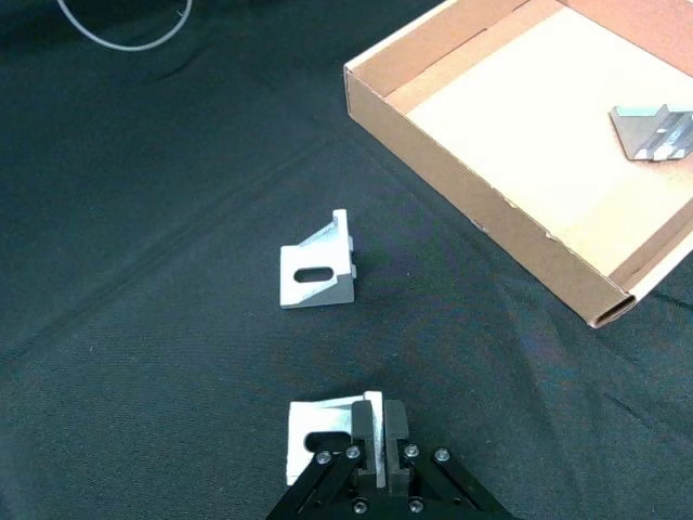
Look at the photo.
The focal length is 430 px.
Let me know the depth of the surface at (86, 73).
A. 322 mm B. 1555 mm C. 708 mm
A
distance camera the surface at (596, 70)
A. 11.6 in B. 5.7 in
A
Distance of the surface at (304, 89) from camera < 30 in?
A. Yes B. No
A
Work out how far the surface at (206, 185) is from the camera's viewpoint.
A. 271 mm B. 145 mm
A
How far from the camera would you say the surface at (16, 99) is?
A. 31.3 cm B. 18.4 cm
A
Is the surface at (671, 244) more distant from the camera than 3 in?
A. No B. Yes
B
